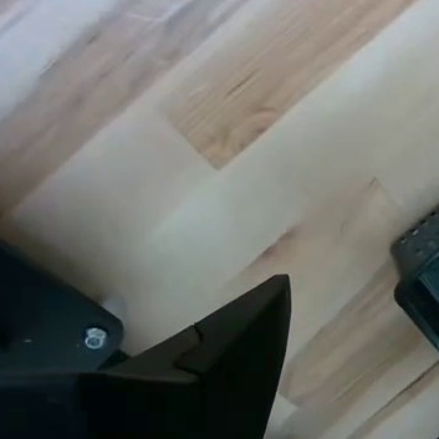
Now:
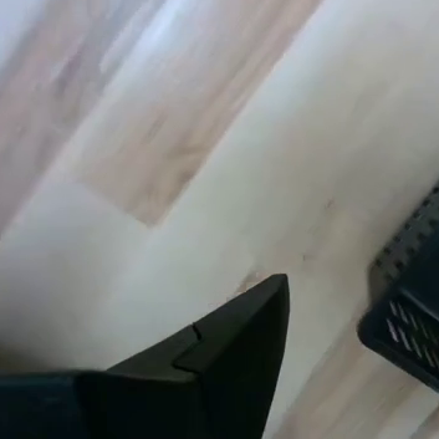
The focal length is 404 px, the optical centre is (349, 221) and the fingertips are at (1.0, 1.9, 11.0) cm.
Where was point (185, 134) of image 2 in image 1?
[266, 94]
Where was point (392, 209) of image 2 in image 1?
[423, 197]
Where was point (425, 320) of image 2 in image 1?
[431, 301]
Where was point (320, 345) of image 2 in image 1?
[336, 303]
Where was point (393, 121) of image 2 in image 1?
out of view
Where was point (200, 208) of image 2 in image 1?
[263, 162]
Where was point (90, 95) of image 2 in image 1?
[194, 39]
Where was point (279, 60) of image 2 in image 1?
[360, 50]
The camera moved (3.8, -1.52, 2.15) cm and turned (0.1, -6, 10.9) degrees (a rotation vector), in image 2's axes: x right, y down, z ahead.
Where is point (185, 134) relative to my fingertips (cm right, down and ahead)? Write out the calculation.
Match in image 1: (266, 94)
Lens distortion: small
Without the rotation = (266, 94) rotated by (-0.1, 6, -10.9) degrees = (287, 111)
Shift in x = 287 − 185 = 102 px
Pixels from centre = 287 − 349 = -62 px
Depth = (focal length × move right − pixels from centre × move ahead) / shift = (404 × 3.8 − (-62) × 2.15) / 102 = (1535.2 − (-133.3)) / 102 = 1668.5 / 102 = 16.4 cm
Right of the camera = (x − centre x) × depth / focal length = (185 − 349) × 16.4 / 404 = -6.7 cm
Down from the camera = (y − centre y) × depth / focal length = (134 − 221) × 16.4 / 404 = -3.5 cm
From the fingertips = (right, down, depth) − fingertips = (-6.7, -3.5, 16.4) − (1.0, 1.9, 11.0) = (-7.7, -5.4, 5.4) cm
Would closing now pinch that exact spot? no
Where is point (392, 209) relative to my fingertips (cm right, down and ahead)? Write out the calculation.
Match in image 1: (423, 197)
Lens distortion: small
Without the rotation = (423, 197) rotated by (-0.1, 6, -10.9) degrees = (461, 179)
Shift in x = 461 − 392 = 69 px
Pixels from centre = 461 − 349 = 112 px
Depth = (focal length × move right − pixels from centre × move ahead) / shift = (404 × 3.8 − 112 × 2.15) / 69 = (1535.2 − 240.8) / 69 = 1294.4 / 69 = 18.8 cm
Right of the camera = (x − centre x) × depth / focal length = (392 − 349) × 18.8 / 404 = 2.0 cm
Down from the camera = (y − centre y) × depth / focal length = (209 − 221) × 18.8 / 404 = -0.6 cm
From the fingertips = (right, down, depth) − fingertips = (2.0, -0.6, 18.8) − (1.0, 1.9, 11.0) = (1.0, -2.5, 7.8) cm
Would closing now pinch that exact spot? no
